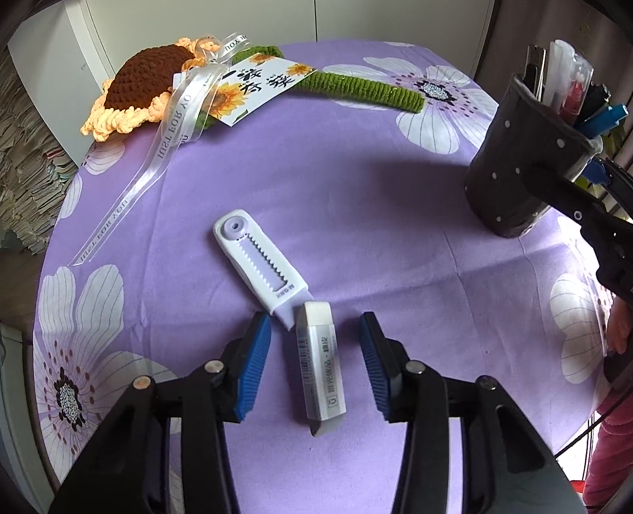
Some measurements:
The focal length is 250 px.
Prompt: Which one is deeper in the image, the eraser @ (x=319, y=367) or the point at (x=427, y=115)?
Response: The point at (x=427, y=115)

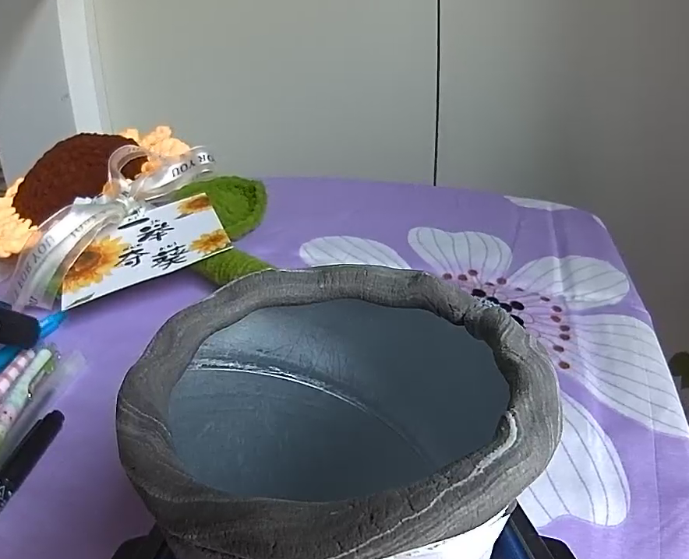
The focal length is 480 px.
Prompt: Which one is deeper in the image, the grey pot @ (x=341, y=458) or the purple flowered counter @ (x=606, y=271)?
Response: The purple flowered counter

